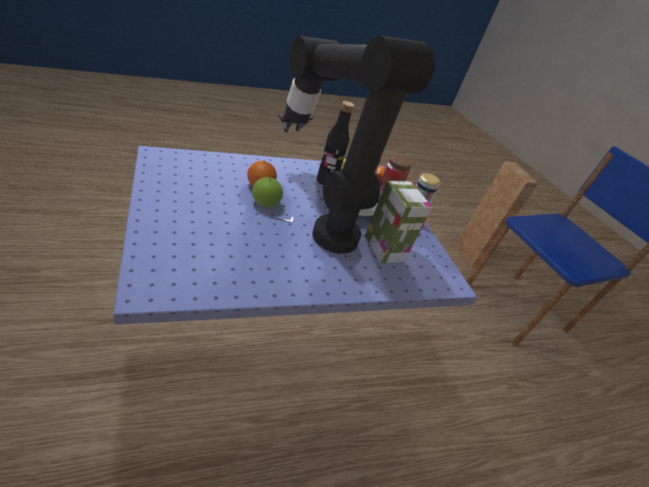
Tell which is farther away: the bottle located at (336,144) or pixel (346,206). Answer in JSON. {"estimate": "bottle located at (336,144)"}
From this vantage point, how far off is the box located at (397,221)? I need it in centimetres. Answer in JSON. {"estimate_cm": 86.1}
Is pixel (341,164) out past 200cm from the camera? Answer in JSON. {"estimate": false}
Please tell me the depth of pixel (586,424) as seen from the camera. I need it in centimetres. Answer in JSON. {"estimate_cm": 166.5}
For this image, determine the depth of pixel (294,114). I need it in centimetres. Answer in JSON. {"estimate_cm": 100.6}
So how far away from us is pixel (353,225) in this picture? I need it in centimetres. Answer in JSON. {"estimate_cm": 90.8}
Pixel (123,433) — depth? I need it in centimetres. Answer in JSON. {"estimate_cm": 122.6}
